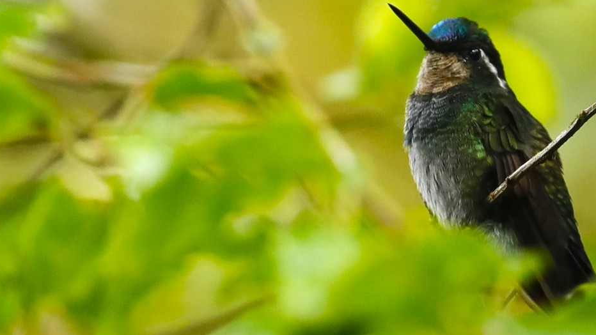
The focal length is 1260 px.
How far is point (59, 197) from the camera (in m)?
0.36
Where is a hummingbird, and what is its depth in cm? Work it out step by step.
Position in the image: (484, 154)
Opposite edges: (389, 4), (564, 296)
Size in pixels = sqrt((564 - 389)**2 + (296 - 4)**2) = 340 px
True size ~ 10.8 cm
Distance from the camera = focal length * true size / size in pixels = 1260 * 10.8 / 340 = 40.0 cm
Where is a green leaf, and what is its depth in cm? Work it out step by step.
Position in the image: (199, 86)
Opposite edges: (152, 85), (253, 89)
Size in pixels = sqrt((253 - 152)**2 + (89 - 85)**2) = 101 px
True size ~ 3.1 cm
Distance from the camera = focal length * true size / size in pixels = 1260 * 3.1 / 101 = 38.7 cm
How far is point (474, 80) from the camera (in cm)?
41.3
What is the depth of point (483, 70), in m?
0.41
